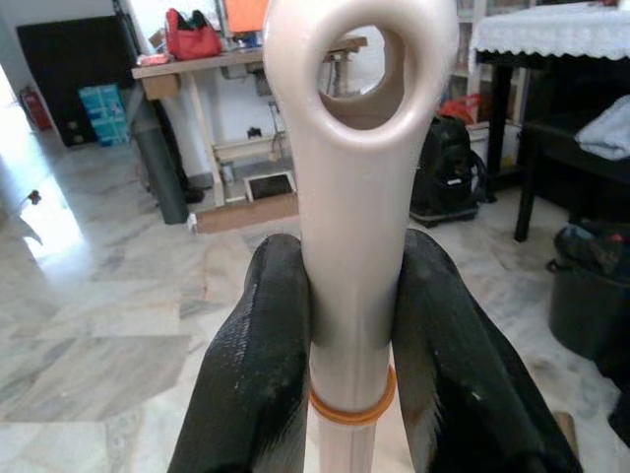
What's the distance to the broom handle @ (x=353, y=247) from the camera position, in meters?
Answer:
0.073
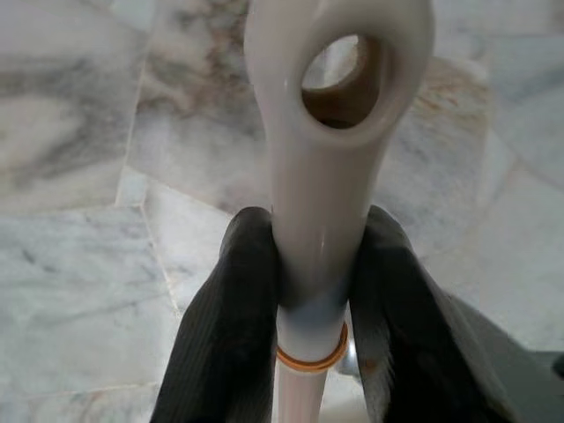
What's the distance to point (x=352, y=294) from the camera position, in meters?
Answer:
0.090
